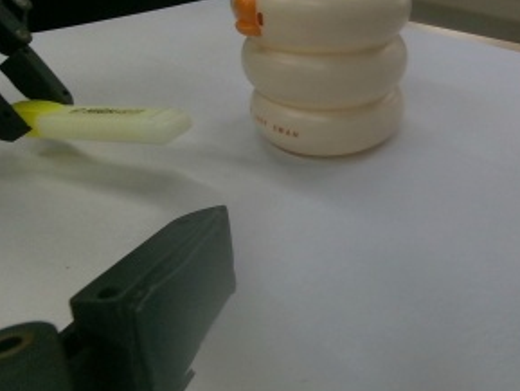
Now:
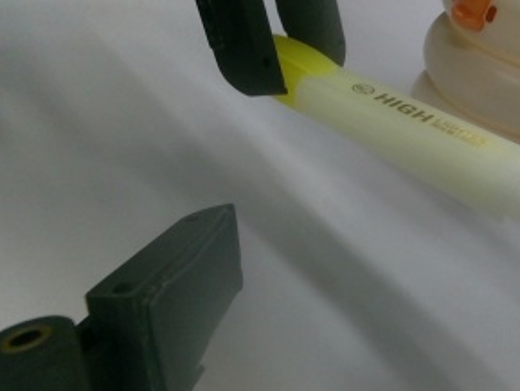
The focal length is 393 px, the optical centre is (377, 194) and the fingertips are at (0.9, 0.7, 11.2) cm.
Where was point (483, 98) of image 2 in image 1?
[290, 87]
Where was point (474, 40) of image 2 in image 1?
[265, 44]
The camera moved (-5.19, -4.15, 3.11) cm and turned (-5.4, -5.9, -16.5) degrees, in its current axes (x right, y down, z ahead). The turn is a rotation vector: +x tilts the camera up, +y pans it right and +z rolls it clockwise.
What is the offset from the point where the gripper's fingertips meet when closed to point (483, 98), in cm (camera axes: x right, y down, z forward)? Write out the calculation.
Same point in image 1: (290, 87)
Lens distortion: small
Without the rotation = (290, 87) rotated by (5.4, 5.9, 16.5) degrees = (369, 33)
Shift in x = 369 - 483 = -114 px
Pixels from centre = 369 - 377 = -8 px
Depth = (focal length × move right - pixels from centre × move ahead) / shift = (393 × (-5.19) - (-8) × 3.11) / (-114) = (-2039.67 - (-24.88)) / (-114) = -2014.79 / (-114) = 17.7 cm
Right of the camera = (x - centre x) × depth / focal length = (483 - 377) × 17.7 / 393 = 4.8 cm
Down from the camera = (y - centre y) × depth / focal length = (98 - 194) × 17.7 / 393 = -4.3 cm
From the fingertips = (right, down, depth) - fingertips = (4.8, -4.3, 17.7) - (0.9, 0.7, 11.2) = (3.9, -5.0, 6.5) cm
Is that point where the fingertips would close? no
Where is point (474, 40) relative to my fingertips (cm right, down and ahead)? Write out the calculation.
Same point in image 1: (265, 44)
Lens distortion: small
Without the rotation = (265, 44) rotated by (5.4, 5.9, 16.5) degrees = (356, -17)
Shift in x = 356 - 474 = -118 px
Pixels from centre = 356 - 377 = -21 px
Depth = (focal length × move right - pixels from centre × move ahead) / shift = (393 × (-5.19) - (-21) × 3.11) / (-118) = (-2039.67 - (-65.31)) / (-118) = -1974.36 / (-118) = 16.7 cm
Right of the camera = (x - centre x) × depth / focal length = (474 - 377) × 16.7 / 393 = 4.1 cm
Down from the camera = (y - centre y) × depth / focal length = (40 - 194) × 16.7 / 393 = -6.5 cm
From the fingertips = (right, down, depth) - fingertips = (4.1, -6.5, 16.7) - (0.9, 0.7, 11.2) = (3.2, -7.2, 5.5) cm
Is that point where the fingertips would close? no
